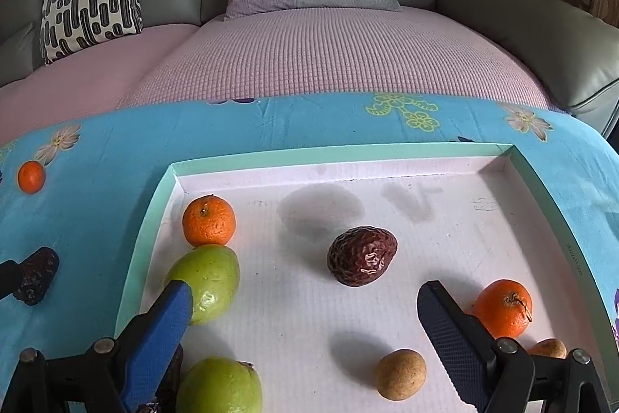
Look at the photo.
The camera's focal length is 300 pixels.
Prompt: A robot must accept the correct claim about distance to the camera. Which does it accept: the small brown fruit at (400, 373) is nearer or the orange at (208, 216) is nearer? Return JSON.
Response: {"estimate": "the small brown fruit is nearer"}

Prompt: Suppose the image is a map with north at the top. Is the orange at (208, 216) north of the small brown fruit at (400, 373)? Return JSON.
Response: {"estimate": "yes"}

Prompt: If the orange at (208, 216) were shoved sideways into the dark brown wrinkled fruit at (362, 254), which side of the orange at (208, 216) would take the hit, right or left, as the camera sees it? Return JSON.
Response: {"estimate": "right"}

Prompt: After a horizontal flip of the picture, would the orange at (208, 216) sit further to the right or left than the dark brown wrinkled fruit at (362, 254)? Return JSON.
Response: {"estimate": "right"}

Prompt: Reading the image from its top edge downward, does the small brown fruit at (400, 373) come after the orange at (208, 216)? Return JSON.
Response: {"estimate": "yes"}

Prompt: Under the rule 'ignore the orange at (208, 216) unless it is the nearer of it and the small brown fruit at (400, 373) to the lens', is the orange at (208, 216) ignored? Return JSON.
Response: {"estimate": "yes"}

